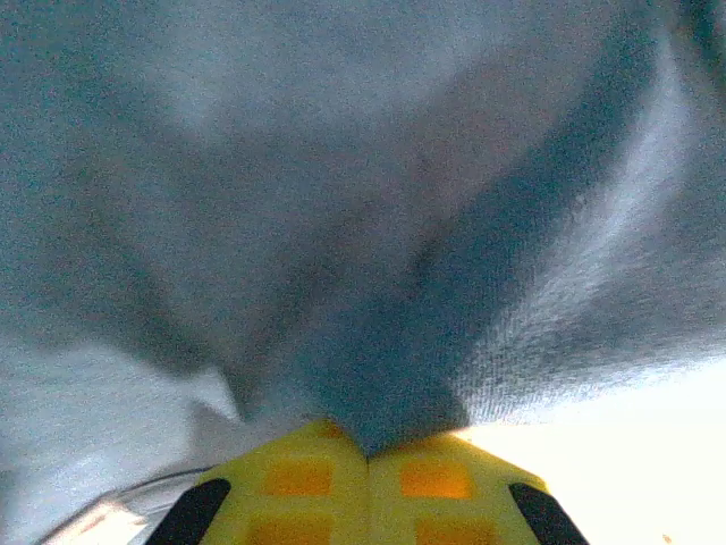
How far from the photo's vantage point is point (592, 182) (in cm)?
9.0

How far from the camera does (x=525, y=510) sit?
57 mm

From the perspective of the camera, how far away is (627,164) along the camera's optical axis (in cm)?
8.9

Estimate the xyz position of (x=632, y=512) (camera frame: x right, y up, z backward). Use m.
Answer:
(0.068, -0.061, -0.111)

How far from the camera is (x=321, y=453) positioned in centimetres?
7.2

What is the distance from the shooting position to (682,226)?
9.3 cm

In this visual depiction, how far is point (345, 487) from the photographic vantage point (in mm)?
63

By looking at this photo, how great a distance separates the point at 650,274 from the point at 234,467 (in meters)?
0.092

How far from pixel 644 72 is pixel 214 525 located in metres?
0.108

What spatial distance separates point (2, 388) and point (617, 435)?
0.568 feet

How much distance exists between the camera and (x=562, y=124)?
0.091m

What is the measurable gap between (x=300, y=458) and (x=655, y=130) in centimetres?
9.2

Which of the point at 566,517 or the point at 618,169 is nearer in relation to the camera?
the point at 566,517

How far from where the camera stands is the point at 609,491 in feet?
0.366

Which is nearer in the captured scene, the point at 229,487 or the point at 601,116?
the point at 229,487

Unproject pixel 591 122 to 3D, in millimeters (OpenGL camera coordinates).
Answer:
(47, 31, -89)
